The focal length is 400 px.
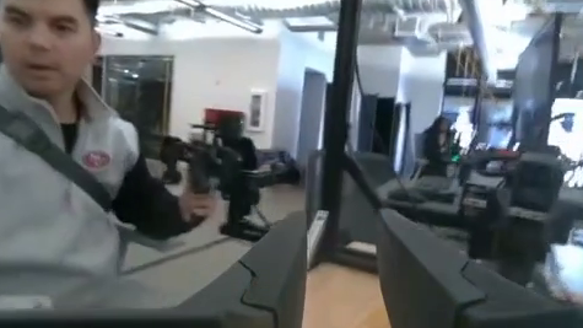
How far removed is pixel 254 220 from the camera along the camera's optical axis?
0.965 metres

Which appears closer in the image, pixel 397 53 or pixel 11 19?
pixel 11 19

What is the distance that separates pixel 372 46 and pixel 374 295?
14.584 ft

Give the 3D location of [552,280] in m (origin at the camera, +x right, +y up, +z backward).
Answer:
(0.463, -0.206, -0.681)

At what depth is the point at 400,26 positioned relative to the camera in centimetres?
467.6

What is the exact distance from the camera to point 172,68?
5695 millimetres

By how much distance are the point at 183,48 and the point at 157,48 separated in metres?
0.362

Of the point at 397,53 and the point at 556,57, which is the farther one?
the point at 397,53

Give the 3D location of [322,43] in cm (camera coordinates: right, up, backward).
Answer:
(44.6, 173.4, -567.2)

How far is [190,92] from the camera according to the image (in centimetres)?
573.0

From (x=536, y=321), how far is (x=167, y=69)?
6063mm

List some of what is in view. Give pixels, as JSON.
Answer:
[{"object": "person", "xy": [27, 192]}]

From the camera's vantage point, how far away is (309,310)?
24.54 inches

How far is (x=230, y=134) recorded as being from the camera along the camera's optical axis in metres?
0.935

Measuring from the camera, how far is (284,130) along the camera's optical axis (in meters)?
5.748

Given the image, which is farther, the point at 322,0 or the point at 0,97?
the point at 322,0

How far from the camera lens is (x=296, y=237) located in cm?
8.4

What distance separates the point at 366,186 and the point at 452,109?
13.736ft
